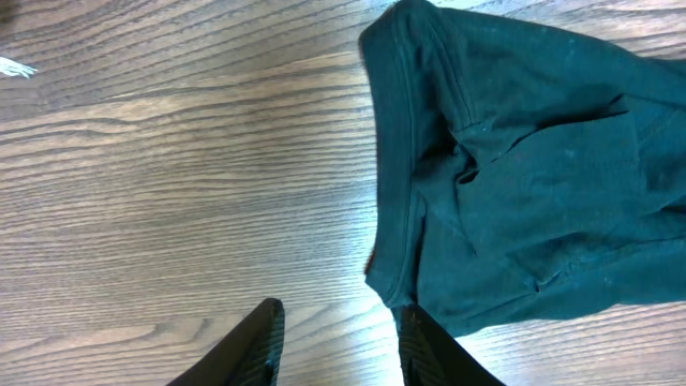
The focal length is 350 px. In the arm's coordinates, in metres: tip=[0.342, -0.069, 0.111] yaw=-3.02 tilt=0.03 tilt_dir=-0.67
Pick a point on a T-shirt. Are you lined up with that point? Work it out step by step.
T-shirt: pixel (532, 118)
Going straight down, the gripper lands at: (347, 166)
Error right in the image ≈ 0.093 m
Error up in the image ≈ 0.033 m
Image right, in the arm's axes = (cos(yaw), sin(yaw)) = (cos(-3.02), sin(-3.02)) = (-0.993, -0.121)
Image up, in the arm's axes = (-sin(yaw), cos(yaw)) = (0.121, -0.993)
Move = error right × image right + error up × image up = 0.093 × (-0.993, -0.121) + 0.033 × (0.121, -0.993) = (-0.088, -0.044) m
Target = tip + move = (0.342, -0.069) + (-0.088, -0.044) = (0.254, -0.113) m
Length of the move = √((-0.088)² + (-0.044)²) = 0.098 m
Lined up (within 0.02 m)? 0.098 ≥ 0.02, so no
